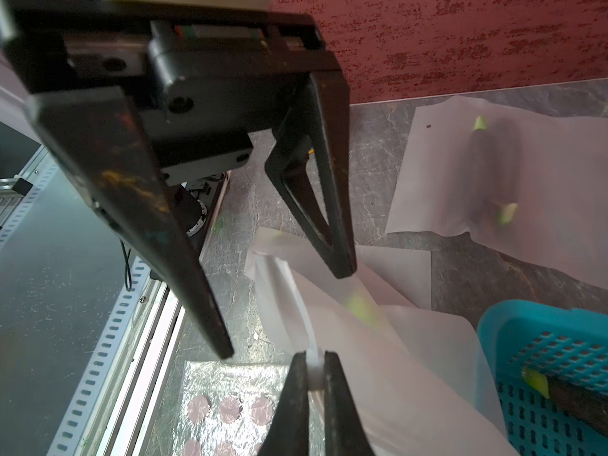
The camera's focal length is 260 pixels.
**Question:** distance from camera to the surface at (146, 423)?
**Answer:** 13.2 inches

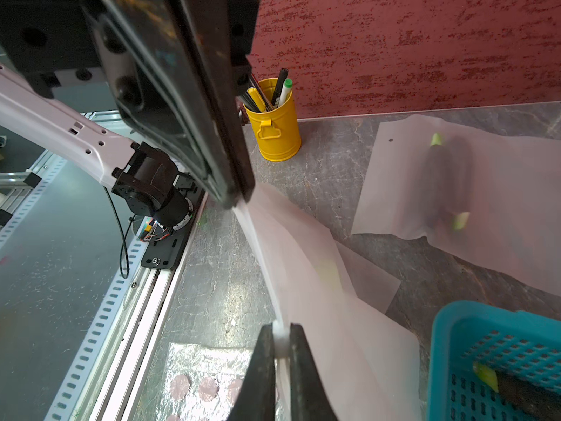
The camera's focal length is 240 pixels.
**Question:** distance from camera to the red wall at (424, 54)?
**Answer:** 17.6 inches

